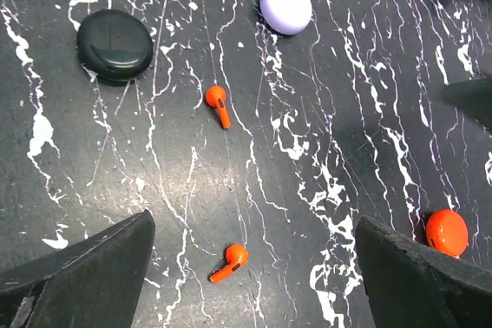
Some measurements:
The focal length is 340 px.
narrower than 8.3 cm, the black case seen at (116,45)?

yes

Can you estimate how far the black case seen at (116,45) is from the red case seen at (445,232)?

33.6 cm

